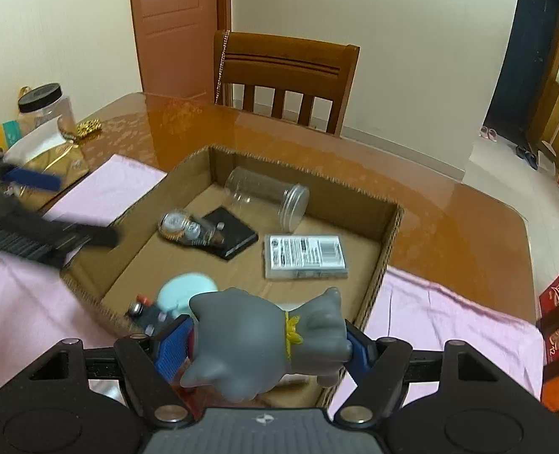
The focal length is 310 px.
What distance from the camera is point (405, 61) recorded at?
1.608 metres

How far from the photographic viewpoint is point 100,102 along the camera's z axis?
1241mm

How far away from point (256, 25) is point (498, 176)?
213.8 centimetres

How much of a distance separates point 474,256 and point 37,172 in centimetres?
51.8

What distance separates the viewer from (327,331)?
0.366 ft

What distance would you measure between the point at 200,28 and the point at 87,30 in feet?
3.031

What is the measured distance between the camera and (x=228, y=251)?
0.328 meters

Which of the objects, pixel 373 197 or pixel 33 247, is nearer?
pixel 33 247

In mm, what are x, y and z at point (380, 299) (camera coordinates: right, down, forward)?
(110, 78, 323)

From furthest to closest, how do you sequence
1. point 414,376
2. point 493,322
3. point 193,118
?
point 193,118
point 493,322
point 414,376

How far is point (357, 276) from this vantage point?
328mm

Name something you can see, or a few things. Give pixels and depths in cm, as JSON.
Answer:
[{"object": "grey toy", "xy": [263, 345], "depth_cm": 10.9}]

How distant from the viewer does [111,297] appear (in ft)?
0.957

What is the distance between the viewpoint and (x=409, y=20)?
4.656ft

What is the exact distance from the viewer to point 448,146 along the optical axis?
1826mm

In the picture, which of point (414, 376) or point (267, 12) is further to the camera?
point (267, 12)

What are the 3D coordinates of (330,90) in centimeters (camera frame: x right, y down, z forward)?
(13.1, -34.6, 73.5)

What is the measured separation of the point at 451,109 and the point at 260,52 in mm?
1474
